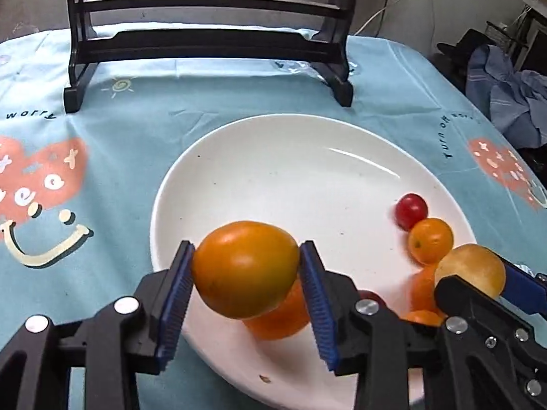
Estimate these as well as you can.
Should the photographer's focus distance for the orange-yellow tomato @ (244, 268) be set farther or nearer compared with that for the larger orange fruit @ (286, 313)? Nearer.
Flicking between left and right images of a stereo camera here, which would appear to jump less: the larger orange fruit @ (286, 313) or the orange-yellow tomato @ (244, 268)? The larger orange fruit.
